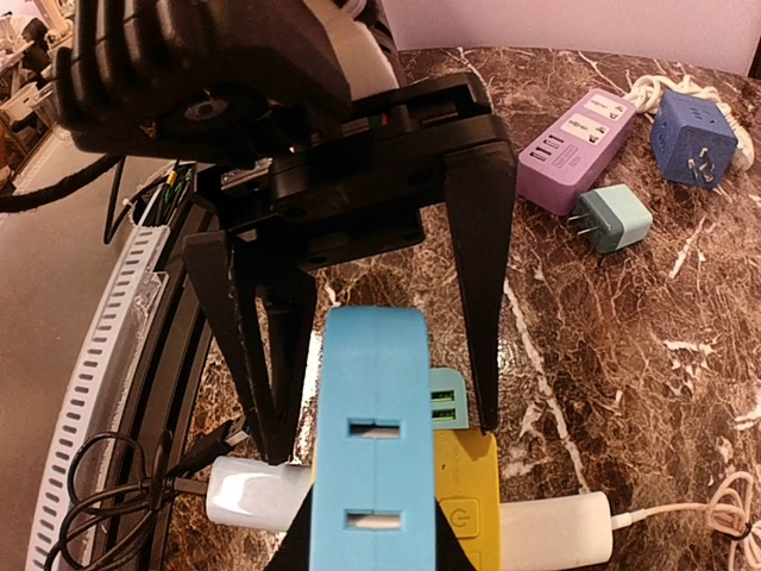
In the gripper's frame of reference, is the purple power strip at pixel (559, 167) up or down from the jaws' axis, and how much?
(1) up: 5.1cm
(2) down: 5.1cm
(1)
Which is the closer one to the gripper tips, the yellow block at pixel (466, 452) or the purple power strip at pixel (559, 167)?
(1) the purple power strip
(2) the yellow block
(2)
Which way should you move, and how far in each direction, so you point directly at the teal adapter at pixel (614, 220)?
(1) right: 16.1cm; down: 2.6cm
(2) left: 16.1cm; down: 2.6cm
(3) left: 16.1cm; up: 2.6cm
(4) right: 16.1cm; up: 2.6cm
(4)
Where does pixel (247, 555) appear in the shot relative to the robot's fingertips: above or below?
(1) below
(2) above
(1)
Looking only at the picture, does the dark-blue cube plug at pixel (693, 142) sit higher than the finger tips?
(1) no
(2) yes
(2)
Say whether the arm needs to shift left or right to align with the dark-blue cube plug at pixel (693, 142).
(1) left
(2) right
(2)
